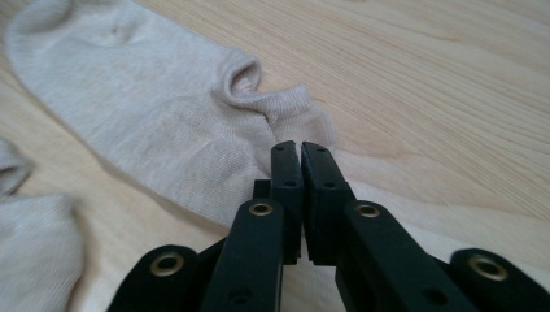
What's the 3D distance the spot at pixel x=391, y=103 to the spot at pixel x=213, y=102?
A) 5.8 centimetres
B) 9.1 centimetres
B) 9.1 centimetres
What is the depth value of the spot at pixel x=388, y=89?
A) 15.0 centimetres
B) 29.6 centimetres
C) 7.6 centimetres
A) 15.0 centimetres
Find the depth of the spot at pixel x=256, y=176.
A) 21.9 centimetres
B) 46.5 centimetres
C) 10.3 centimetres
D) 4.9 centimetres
C) 10.3 centimetres
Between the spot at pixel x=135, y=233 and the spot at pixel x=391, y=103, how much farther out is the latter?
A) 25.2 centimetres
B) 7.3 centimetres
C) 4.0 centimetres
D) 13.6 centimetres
C) 4.0 centimetres
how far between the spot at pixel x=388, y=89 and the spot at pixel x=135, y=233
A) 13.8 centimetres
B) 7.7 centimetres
A) 13.8 centimetres
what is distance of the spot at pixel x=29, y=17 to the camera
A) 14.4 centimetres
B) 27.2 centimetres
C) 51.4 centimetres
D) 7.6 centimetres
A) 14.4 centimetres
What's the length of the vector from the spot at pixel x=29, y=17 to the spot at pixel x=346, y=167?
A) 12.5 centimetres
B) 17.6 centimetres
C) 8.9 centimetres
B) 17.6 centimetres
